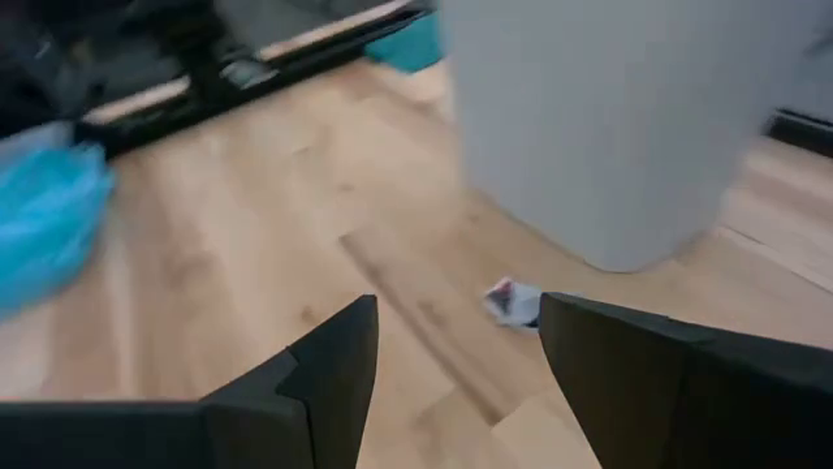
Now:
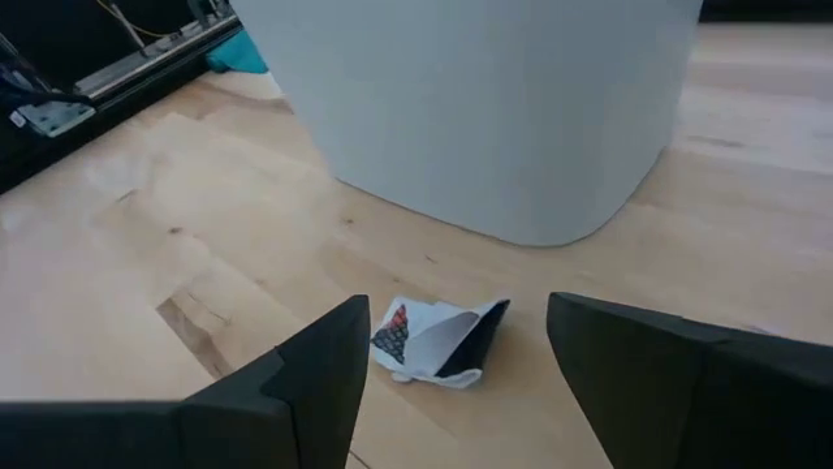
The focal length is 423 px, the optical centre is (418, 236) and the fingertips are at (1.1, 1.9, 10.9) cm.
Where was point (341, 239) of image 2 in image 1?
[465, 230]
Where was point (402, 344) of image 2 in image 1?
[507, 303]
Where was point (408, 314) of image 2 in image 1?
[512, 287]
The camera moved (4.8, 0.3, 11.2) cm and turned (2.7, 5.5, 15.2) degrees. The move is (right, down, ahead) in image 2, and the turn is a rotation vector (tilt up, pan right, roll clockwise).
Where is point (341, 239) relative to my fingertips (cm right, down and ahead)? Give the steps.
Same point in image 1: (465, 230)
Lens distortion: small
With the camera's turn undone = (465, 230) rotated by (-2.7, -5.5, -15.2) degrees = (424, 243)
Shift in x = 424 − 341 = 83 px
Pixels from centre = 424 − 418 = 6 px
Depth = (focal length × move right − pixels from centre × move ahead) / shift = (423 × 4.8 − 6 × 11.2) / 83 = (2030.4 − 67.2) / 83 = 1963.2 / 83 = 23.7 cm
Right of the camera = (x − centre x) × depth / focal length = (341 − 418) × 23.7 / 423 = -4.3 cm
Down from the camera = (y − centre y) × depth / focal length = (239 − 236) × 23.7 / 423 = 0.2 cm
From the fingertips = (right, down, depth) − fingertips = (-4.3, 0.2, 23.7) − (1.1, 1.9, 10.9) = (-5.4, -1.7, 12.8) cm
Between the fingers? no
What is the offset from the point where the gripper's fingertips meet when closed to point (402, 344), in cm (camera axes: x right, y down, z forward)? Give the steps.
Same point in image 1: (507, 303)
Lens distortion: small
With the camera's turn undone = (507, 303) rotated by (-2.7, -5.5, -15.2) degrees = (483, 302)
Shift in x = 483 − 402 = 81 px
Pixels from centre = 483 − 418 = 65 px
Depth = (focal length × move right − pixels from centre × move ahead) / shift = (423 × 4.8 − 65 × 11.2) / 81 = (2030.4 − 728) / 81 = 1302.4 / 81 = 16.1 cm
Right of the camera = (x − centre x) × depth / focal length = (402 − 418) × 16.1 / 423 = -0.6 cm
Down from the camera = (y − centre y) × depth / focal length = (344 − 236) × 16.1 / 423 = 4.1 cm
From the fingertips = (right, down, depth) − fingertips = (-0.6, 4.1, 16.1) − (1.1, 1.9, 10.9) = (-1.7, 2.2, 5.2) cm
Between the fingers? no
